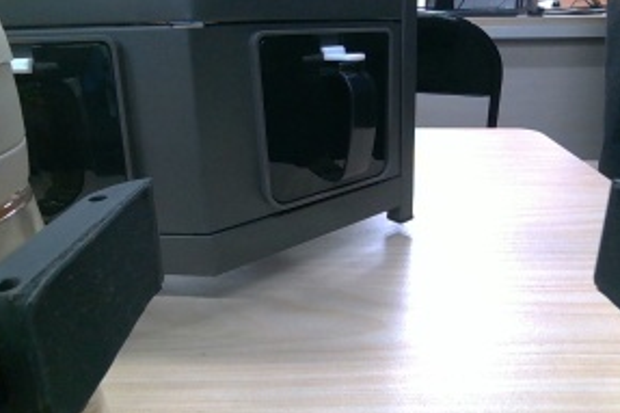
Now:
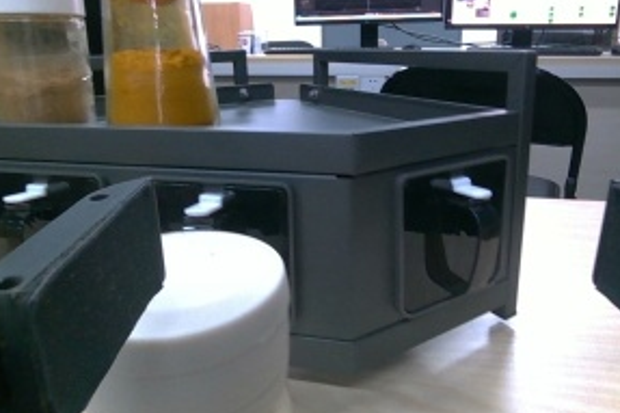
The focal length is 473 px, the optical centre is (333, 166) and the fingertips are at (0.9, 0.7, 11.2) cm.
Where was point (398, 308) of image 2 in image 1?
[265, 195]
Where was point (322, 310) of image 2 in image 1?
[168, 198]
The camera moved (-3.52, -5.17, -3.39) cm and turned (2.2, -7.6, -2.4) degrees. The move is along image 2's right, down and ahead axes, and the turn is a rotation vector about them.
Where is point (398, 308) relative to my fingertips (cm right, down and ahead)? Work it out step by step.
Same point in image 1: (265, 195)
Lens distortion: small
Corrected for the turn = (265, 195) rotated by (-2.2, 7.6, 2.4) degrees = (327, 211)
Parallax in y = 211 − 308 = -97 px
Pixels from centre = 211 − 166 = 45 px
Depth = (focal length × move down − pixels from centre × move ahead) / parallax = (473 × (-5.17) − 45 × (-3.39)) / (-97) = (-2445.41 − (-152.55)) / (-97) = -2292.86 / (-97) = 23.6 cm
Right of the camera = (x − centre x) × depth / focal length = (398 − 333) × 23.6 / 473 = 3.2 cm
Down from the camera = (y − centre y) × depth / focal length = (308 − 166) × 23.6 / 473 = 7.1 cm
Offset = (right, down, depth) − fingertips = (3.2, 7.1, 23.6) − (0.9, 0.7, 11.2) = (2.3, 6.4, 12.4) cm
Between the fingers? no
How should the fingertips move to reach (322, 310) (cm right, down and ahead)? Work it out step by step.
Same point in image 1: (168, 198)
Lens distortion: small
Corrected for the turn = (168, 198) rotated by (-2.2, 7.6, 2.4) degrees = (234, 209)
Parallax in y = 209 − 310 = -101 px
Pixels from centre = 209 − 166 = 43 px
Depth = (focal length × move down − pixels from centre × move ahead) / parallax = (473 × (-5.17) − 43 × (-3.39)) / (-101) = (-2445.41 − (-145.77)) / (-101) = -2299.64 / (-101) = 22.8 cm
Right of the camera = (x − centre x) × depth / focal length = (322 − 333) × 22.8 / 473 = -0.5 cm
Down from the camera = (y − centre y) × depth / focal length = (310 − 166) × 22.8 / 473 = 6.9 cm
Offset = (right, down, depth) − fingertips = (-0.5, 6.9, 22.8) − (0.9, 0.7, 11.2) = (-1.4, 6.2, 11.6) cm
Between the fingers? no
